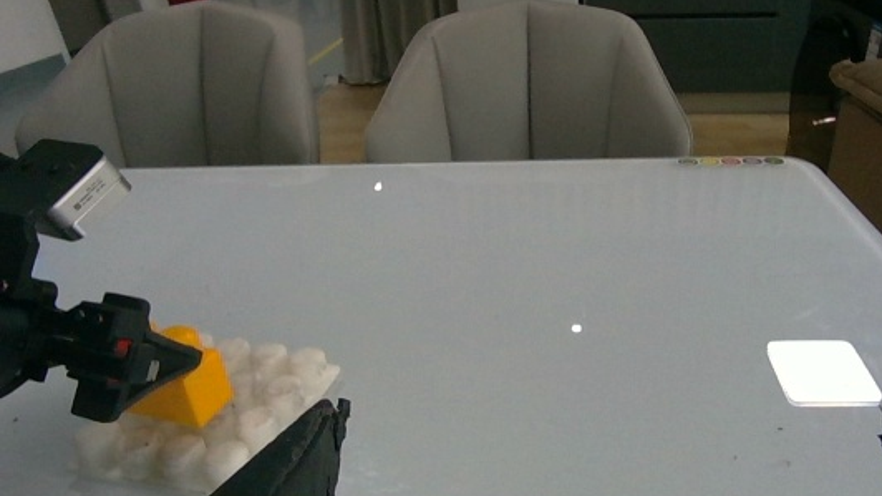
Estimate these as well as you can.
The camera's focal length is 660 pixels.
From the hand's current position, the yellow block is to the left.
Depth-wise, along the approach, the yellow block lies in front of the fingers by 0.22 m.
